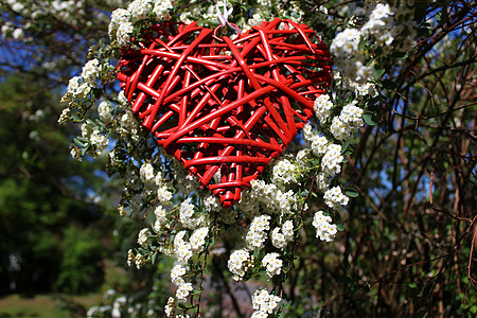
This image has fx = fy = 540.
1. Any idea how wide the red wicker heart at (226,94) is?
9.1 inches wide.
